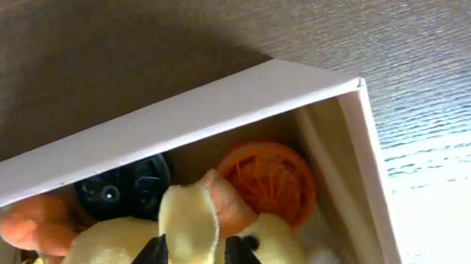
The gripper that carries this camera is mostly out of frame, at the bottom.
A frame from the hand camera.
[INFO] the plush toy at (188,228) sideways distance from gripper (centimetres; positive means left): 0.3
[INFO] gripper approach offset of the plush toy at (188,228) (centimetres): 1.1
